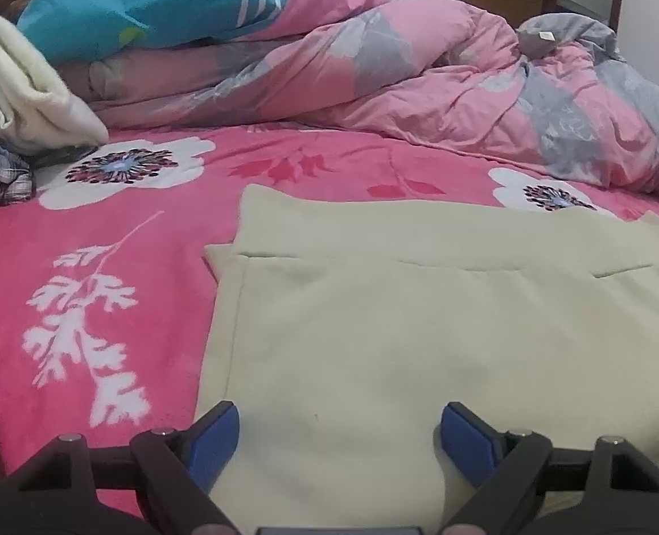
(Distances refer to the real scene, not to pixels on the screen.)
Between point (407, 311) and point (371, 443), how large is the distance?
0.071 metres

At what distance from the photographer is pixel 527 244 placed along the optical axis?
250 millimetres

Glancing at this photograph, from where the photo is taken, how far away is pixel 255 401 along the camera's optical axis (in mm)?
142

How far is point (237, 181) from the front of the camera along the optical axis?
0.441 m

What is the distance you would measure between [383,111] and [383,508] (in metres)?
0.696

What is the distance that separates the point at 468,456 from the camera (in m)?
0.112

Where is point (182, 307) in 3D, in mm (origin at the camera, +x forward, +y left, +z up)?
(221, 80, -21)

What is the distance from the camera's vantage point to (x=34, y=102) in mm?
354

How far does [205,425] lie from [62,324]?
137 mm

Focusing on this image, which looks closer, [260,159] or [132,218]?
[132,218]

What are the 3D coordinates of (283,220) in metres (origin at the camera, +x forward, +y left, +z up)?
(0.250, 0.027, 0.028)

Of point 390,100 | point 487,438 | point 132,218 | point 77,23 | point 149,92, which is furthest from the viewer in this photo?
point 390,100

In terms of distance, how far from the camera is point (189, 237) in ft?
0.990

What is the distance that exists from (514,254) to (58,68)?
723 mm

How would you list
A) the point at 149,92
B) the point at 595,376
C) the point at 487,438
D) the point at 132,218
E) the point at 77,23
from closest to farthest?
the point at 487,438 < the point at 595,376 < the point at 132,218 < the point at 77,23 < the point at 149,92

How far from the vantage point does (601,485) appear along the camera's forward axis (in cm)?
6.3

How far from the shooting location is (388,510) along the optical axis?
11.4cm

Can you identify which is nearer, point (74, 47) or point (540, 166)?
point (74, 47)

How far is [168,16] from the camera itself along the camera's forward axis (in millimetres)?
515

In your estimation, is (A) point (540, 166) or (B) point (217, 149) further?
(A) point (540, 166)

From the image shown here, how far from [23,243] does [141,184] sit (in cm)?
16.1

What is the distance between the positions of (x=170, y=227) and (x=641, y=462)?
1.067ft

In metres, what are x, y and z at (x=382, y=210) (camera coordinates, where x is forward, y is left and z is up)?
(0.276, -0.034, 0.038)
